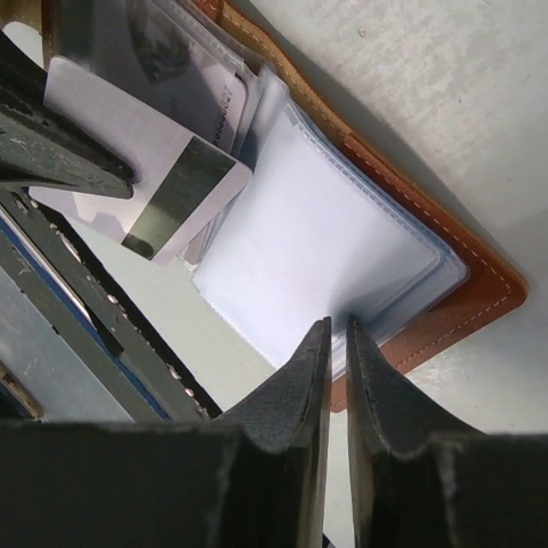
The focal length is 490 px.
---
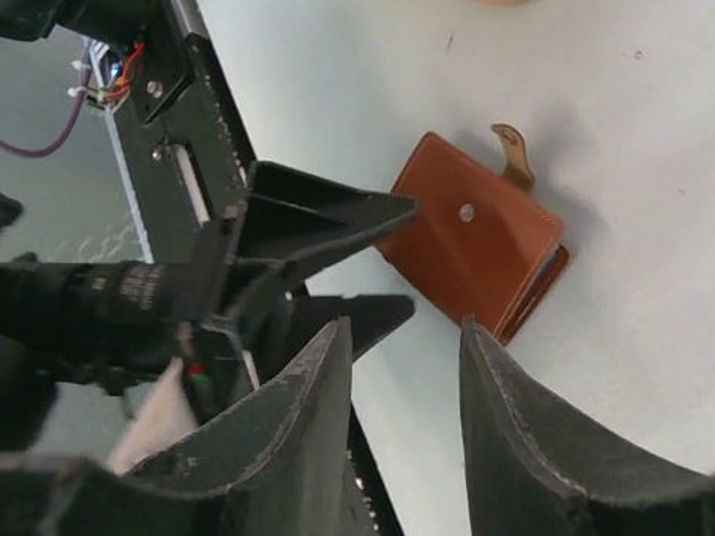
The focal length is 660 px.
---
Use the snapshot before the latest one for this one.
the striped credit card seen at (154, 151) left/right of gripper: left
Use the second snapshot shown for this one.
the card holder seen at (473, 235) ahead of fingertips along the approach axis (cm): 14.6
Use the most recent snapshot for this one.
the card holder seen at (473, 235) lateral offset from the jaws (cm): 3.4 right
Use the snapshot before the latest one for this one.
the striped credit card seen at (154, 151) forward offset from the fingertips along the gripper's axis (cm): 3.4
